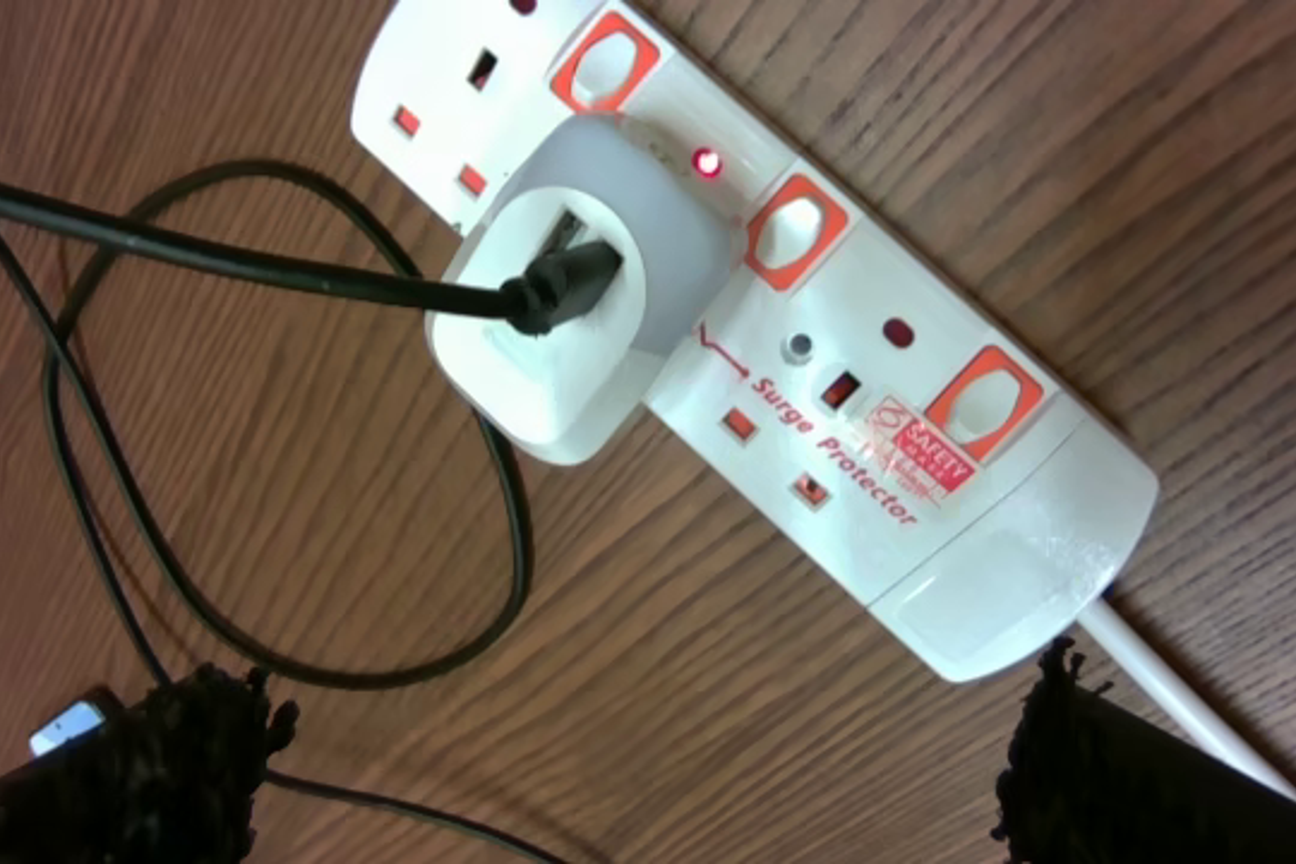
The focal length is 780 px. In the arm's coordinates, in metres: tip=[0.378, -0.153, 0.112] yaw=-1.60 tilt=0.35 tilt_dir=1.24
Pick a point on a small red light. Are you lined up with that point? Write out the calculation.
Small red light: pixel (704, 159)
Going straight down, the gripper lands at: (782, 458)
Error right in the picture ≈ -0.021 m
Error up in the picture ≈ 0.064 m
Picture right, in the arm's axes = (cos(yaw), sin(yaw)) = (cos(-1.60), sin(-1.60)) = (-0.029, -1.000)
Picture up, in the arm's axes = (-sin(yaw), cos(yaw)) = (1.000, -0.029)
Move = error right · picture right + error up · picture up = -0.021 · (-0.029, -1.000) + 0.064 · (1.000, -0.029) = (0.065, 0.019) m
New position = tip + move = (0.378, -0.153) + (0.065, 0.019) = (0.443, -0.134) m
Distance to move = √(0.065² + 0.019²) = 0.068 m
Lined up (within 0.02 m)? 0.068 ≥ 0.02, so no
